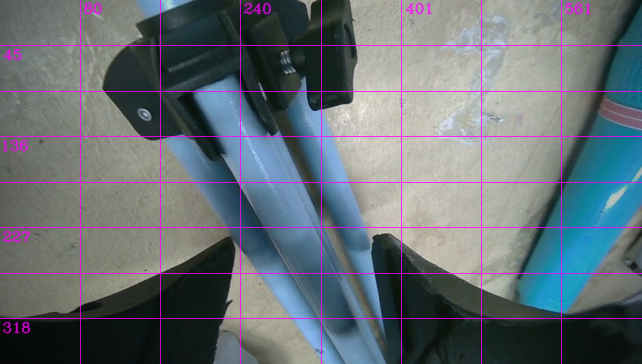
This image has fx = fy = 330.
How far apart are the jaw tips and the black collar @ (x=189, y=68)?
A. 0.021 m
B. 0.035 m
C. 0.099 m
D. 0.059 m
C
